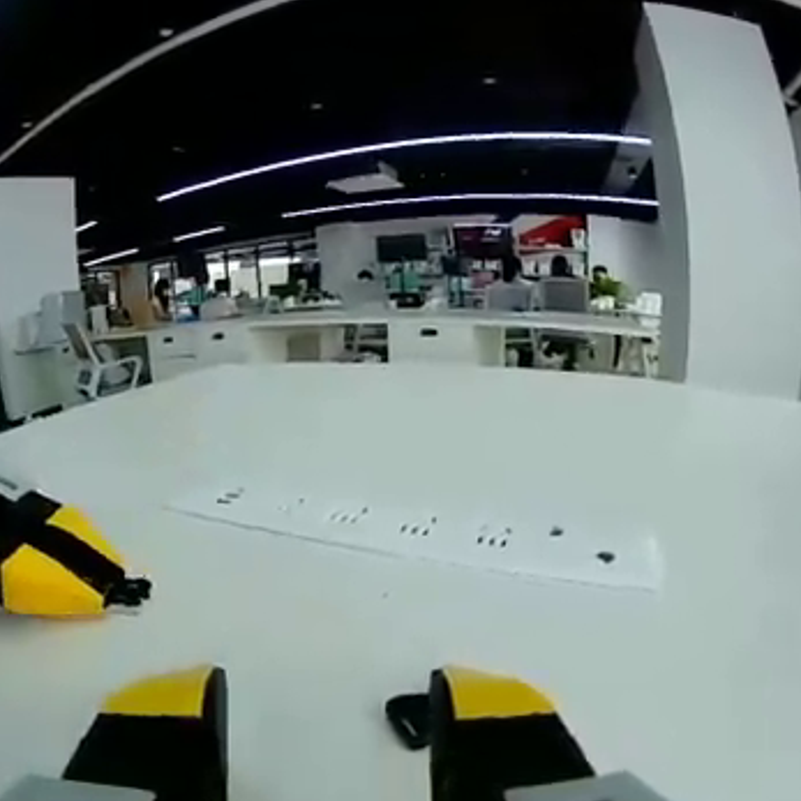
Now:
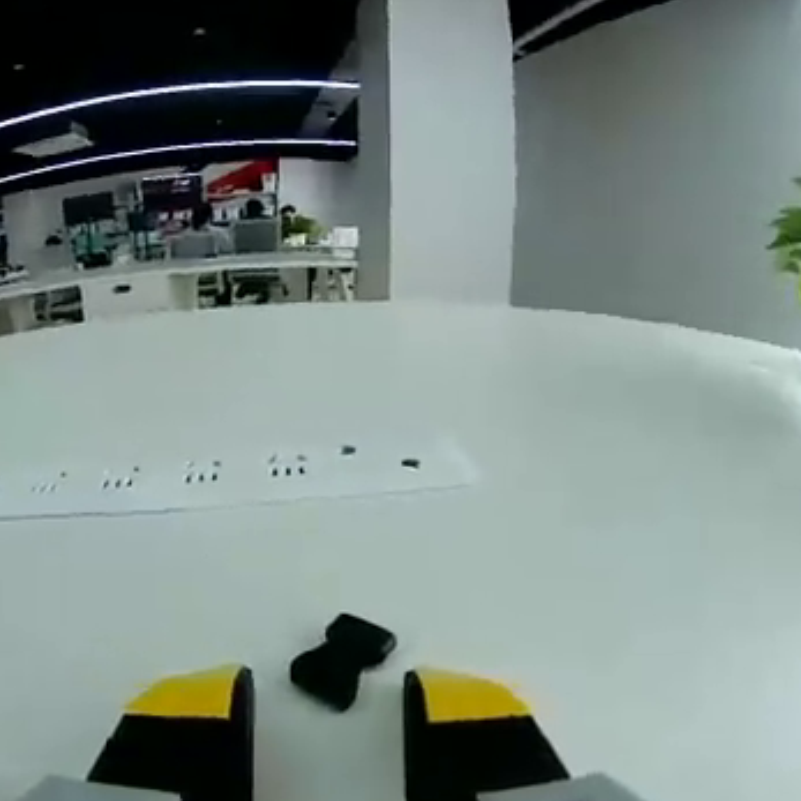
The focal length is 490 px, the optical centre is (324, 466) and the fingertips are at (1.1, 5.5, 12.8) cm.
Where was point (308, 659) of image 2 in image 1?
[403, 701]
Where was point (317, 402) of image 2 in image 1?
[545, 478]
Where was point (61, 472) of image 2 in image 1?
[300, 497]
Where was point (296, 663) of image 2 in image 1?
[391, 704]
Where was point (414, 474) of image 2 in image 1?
[606, 568]
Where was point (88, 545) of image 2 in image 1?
[294, 563]
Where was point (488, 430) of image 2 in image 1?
[701, 536]
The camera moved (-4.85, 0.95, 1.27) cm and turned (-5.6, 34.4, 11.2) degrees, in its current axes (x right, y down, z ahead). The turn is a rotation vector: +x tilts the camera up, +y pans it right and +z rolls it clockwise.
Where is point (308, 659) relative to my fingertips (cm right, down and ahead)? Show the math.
Same point in image 1: (403, 701)
Lens distortion: too large to triangulate
Depth ≈ 13.6 cm
Right of the camera ≈ -0.5 cm
Down from the camera ≈ 5.7 cm
From the fingertips = (right, down, depth) - fingertips = (-0.5, 5.7, 13.6) - (1.1, 5.5, 12.8) = (-1.6, 0.2, 0.8) cm
Between the fingers? maybe
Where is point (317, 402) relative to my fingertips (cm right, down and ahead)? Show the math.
Same point in image 1: (545, 478)
Lens distortion: too large to triangulate
Depth ≈ 36.4 cm
Right of the camera = (x - centre x) * depth / focal length = (317 - 324) * 36.4 / 490 = -0.5 cm
Down from the camera = (y - centre y) * depth / focal length = (402 - 466) * 36.4 / 490 = -4.8 cm
From the fingertips = (right, down, depth) - fingertips = (-0.5, -4.8, 36.4) - (1.1, 5.5, 12.8) = (-1.6, -10.3, 23.6) cm
Between the fingers? no
